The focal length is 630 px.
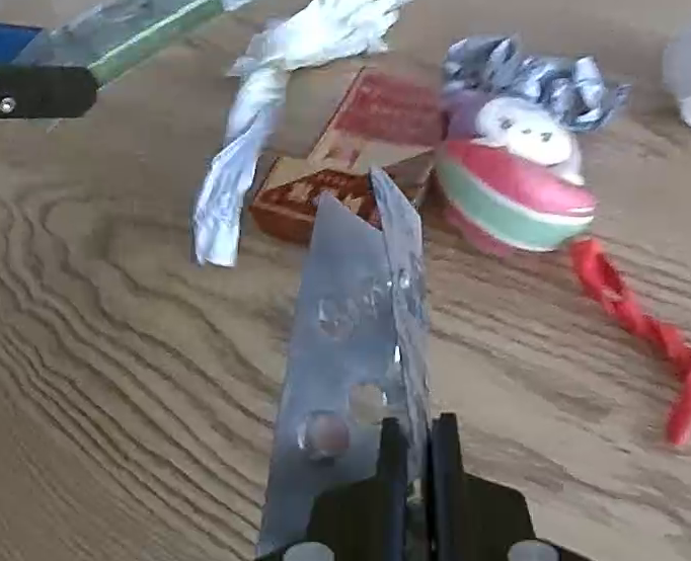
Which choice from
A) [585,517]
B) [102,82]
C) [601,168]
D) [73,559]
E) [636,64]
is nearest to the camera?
[585,517]

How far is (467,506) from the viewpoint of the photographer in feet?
0.289

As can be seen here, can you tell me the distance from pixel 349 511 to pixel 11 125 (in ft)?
1.364

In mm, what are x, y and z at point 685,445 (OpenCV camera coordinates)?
(107, 53, 171)

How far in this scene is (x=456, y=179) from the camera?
20.9 cm

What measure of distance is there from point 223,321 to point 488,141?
4.78 inches

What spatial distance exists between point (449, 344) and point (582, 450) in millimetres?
59

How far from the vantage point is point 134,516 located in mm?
194

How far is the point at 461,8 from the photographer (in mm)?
367

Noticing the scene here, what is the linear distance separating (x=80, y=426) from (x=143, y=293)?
6.5 cm

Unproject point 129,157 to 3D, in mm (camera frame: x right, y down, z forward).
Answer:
(-121, -68, 327)

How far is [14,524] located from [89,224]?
0.507 feet

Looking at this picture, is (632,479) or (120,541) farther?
(120,541)

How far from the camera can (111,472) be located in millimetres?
206

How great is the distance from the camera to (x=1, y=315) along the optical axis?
0.885ft

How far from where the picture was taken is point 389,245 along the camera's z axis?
14.6 centimetres

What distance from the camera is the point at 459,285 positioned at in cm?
22.9

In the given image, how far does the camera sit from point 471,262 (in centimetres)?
23.5

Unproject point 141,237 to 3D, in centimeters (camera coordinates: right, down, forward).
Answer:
(-9.7, -2.0, 28.2)

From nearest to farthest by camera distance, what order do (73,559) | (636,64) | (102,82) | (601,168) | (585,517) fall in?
1. (585,517)
2. (73,559)
3. (102,82)
4. (601,168)
5. (636,64)

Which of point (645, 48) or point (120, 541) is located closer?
point (120, 541)

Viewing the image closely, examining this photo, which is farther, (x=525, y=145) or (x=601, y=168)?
(x=601, y=168)

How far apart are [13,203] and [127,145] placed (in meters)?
0.078
